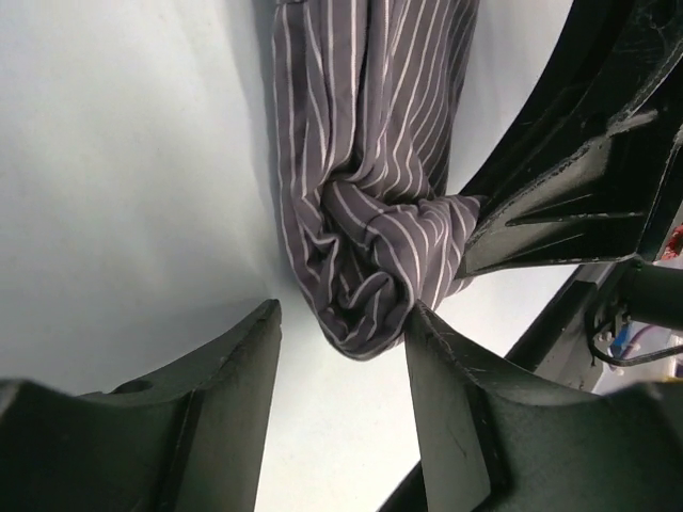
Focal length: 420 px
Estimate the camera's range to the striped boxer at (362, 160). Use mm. From where the picture was taken, the striped boxer at (362, 160) is about 143 millimeters away.
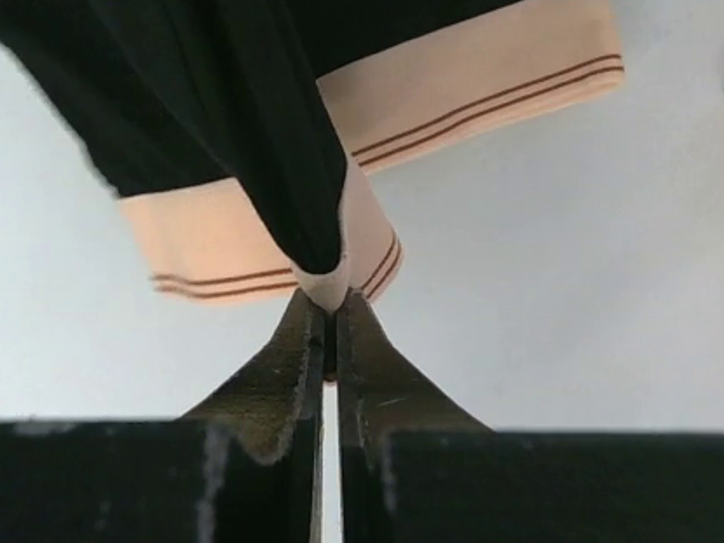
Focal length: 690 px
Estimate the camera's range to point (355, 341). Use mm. From where the picture was taken, point (355, 341) is about 108 millimeters away.
